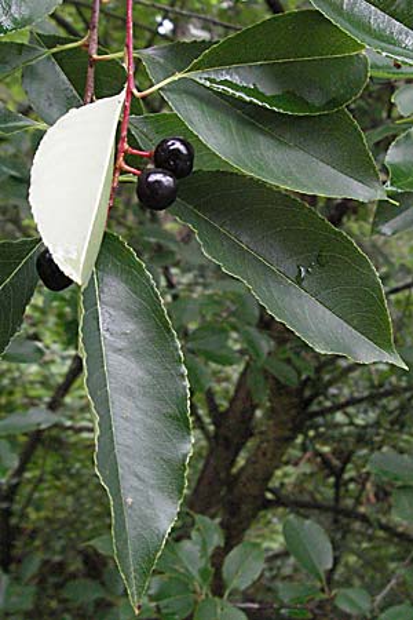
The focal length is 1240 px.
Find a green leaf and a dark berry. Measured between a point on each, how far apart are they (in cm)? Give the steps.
Green leaf: pixel (134, 408), depth ≈ 26.4 cm
Dark berry: pixel (157, 189), depth ≈ 26.8 cm
Difference in the image plane ≈ 4.7 cm
Depth difference = 26.8 - 26.4 = 0.4 cm
Straight-line distance = √(difference in the image plane² + depth difference²) = √(4.7² + 0.4²) = 4.7 cm
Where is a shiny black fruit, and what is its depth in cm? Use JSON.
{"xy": [51, 273], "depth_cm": 26.8}
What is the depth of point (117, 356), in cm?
26.8
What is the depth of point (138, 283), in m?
0.276
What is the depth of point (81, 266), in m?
0.201
